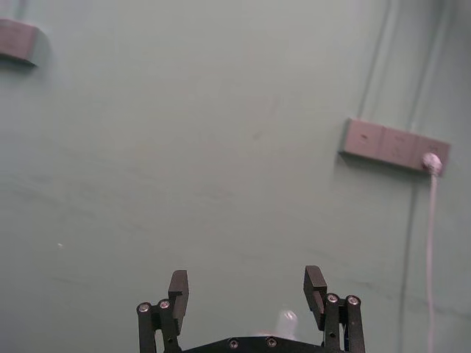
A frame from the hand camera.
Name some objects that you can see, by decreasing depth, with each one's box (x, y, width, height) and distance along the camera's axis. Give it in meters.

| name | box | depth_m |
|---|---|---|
| pink wall power outlet | [340, 119, 110, 54] | 0.702 |
| pink wall power outlet | [0, 19, 39, 46] | 0.701 |
| white power cord | [422, 153, 20, 200] | 0.682 |
| white plug | [422, 152, 20, 24] | 0.682 |

